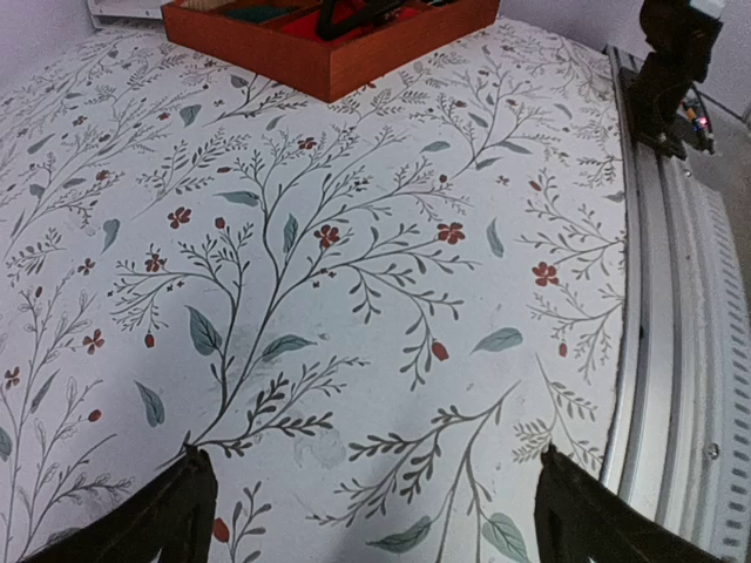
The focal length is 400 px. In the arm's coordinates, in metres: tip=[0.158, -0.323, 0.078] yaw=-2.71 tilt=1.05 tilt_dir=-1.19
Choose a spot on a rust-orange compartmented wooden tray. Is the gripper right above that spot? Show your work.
Rust-orange compartmented wooden tray: at (332, 69)
Where the gripper would land: (358, 494)
Gap right in the image ≈ -0.027 m
Gap up in the image ≈ 0.282 m
Image right, in the arm's axes = (cos(yaw), sin(yaw)) = (cos(-2.71), sin(-2.71)) = (-0.908, -0.418)
Image up, in the arm's axes = (-sin(yaw), cos(yaw)) = (0.418, -0.908)
Move = gap right · image right + gap up · image up = -0.027 · (-0.908, -0.418) + 0.282 · (0.418, -0.908) = (0.142, -0.245) m
New position = tip + move = (0.158, -0.323) + (0.142, -0.245) = (0.300, -0.568) m
Distance to move = √(0.142² + (-0.245)²) = 0.283 m
Lined up (within 0.02 m)? 0.283 ≥ 0.02, so no
